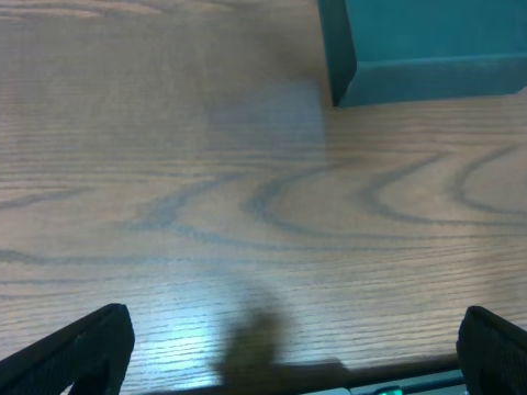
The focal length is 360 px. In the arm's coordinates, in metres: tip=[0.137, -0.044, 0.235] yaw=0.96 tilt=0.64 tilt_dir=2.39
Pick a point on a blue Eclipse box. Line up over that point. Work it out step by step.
Blue Eclipse box: at (417, 49)
Going straight down, the gripper lands at: (263, 278)
Gap right in the image: about 0.119 m
Gap up in the image: about 0.188 m
Image right, in the arm's axes = (cos(yaw), sin(yaw)) = (cos(0.96), sin(0.96)) = (0.574, 0.819)
Image up, in the arm's axes = (-sin(yaw), cos(yaw)) = (-0.819, 0.574)
Move = gap right * image right + gap up * image up = 0.119 * (0.574, 0.819) + 0.188 * (-0.819, 0.574) = (-0.086, 0.205) m
Goal = tip + move = (0.137, -0.044) + (-0.086, 0.205) = (0.051, 0.161) m
Length of the move = sqrt((-0.086)^2 + 0.205^2) = 0.222 m
Lined up to begin with (within 0.02 m)? 0.222 >= 0.02, so no
